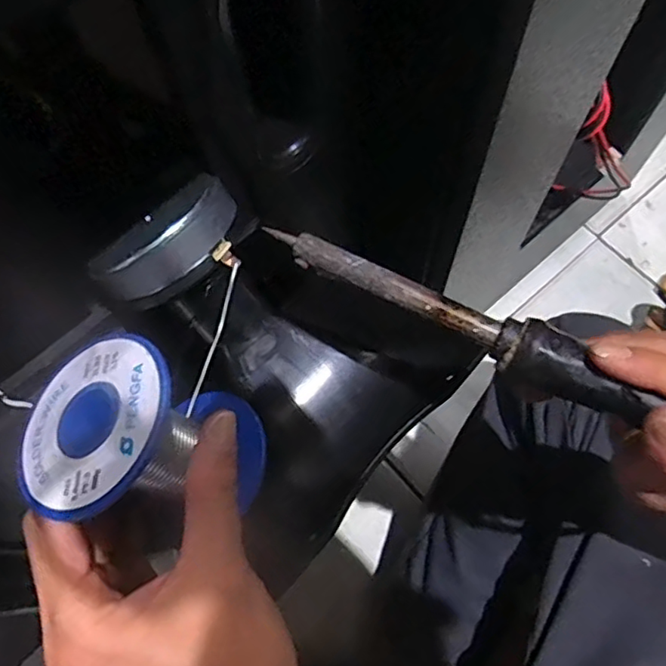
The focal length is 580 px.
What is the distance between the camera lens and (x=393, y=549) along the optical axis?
2.042ft

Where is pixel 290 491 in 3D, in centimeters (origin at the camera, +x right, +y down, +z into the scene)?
(-2.2, 8.2, 30.1)

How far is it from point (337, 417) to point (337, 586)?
13.87 inches

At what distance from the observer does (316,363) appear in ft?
1.080

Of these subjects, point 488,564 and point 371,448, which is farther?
point 488,564

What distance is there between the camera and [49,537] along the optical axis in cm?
19.6

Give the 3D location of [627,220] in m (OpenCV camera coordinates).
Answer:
(0.381, -0.146, 0.753)

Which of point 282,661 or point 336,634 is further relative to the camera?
point 336,634

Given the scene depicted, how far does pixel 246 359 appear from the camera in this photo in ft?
1.051

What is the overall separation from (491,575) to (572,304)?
380 mm

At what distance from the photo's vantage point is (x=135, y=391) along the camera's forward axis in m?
0.193

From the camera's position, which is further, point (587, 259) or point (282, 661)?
point (587, 259)

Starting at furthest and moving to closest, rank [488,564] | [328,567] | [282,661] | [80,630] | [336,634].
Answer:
1. [328,567]
2. [336,634]
3. [488,564]
4. [282,661]
5. [80,630]

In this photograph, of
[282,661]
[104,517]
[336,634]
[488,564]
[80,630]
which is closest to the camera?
[80,630]

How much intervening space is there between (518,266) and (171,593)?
470 mm

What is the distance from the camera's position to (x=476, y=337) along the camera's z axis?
0.787 feet

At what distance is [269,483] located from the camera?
0.302 metres

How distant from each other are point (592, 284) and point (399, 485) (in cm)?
34.8

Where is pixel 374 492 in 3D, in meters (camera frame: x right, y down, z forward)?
(0.046, 0.179, 0.654)

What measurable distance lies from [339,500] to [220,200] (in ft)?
0.532

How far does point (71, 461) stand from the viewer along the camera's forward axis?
7.56 inches

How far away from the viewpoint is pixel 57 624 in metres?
0.185

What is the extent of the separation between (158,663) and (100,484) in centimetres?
6.3
